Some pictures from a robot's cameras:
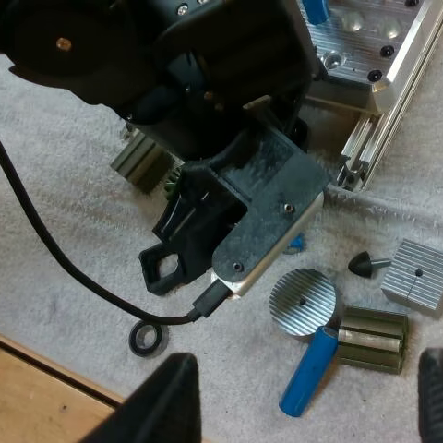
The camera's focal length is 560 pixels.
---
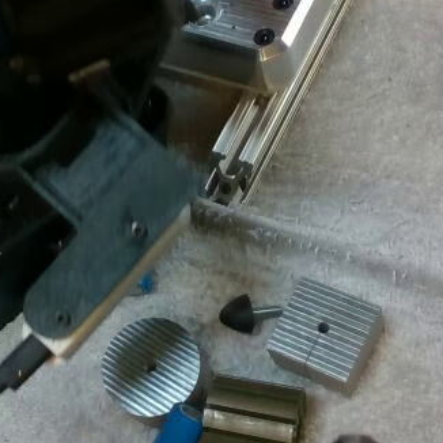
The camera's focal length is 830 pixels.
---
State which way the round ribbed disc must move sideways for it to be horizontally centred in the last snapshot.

right

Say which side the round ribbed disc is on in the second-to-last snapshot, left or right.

right

